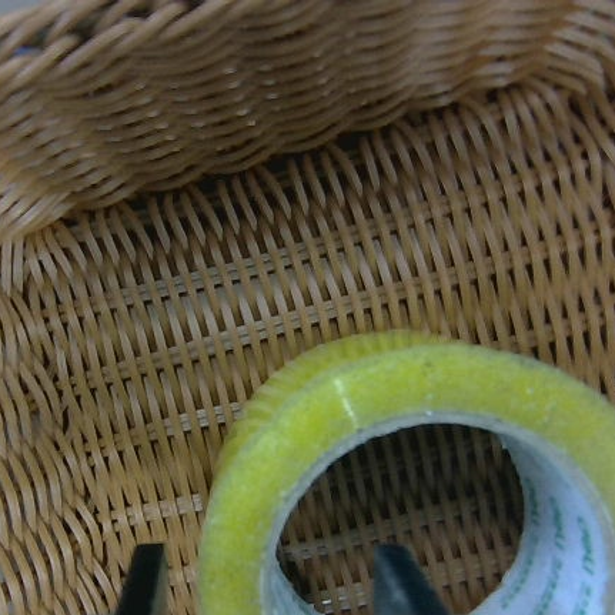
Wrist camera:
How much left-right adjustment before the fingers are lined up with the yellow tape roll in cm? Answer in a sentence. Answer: The lateral offset of the yellow tape roll from the gripper fingertips is 9.0 centimeters right.
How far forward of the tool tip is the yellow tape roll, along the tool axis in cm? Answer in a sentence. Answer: Moving straight along its axis, the tool tip reaches the level of the yellow tape roll after 2.0 centimeters.
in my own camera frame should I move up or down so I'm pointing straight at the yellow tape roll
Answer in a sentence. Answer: From the wrist cam's viewpoint, getting the tool on the yellow tape roll means going down.
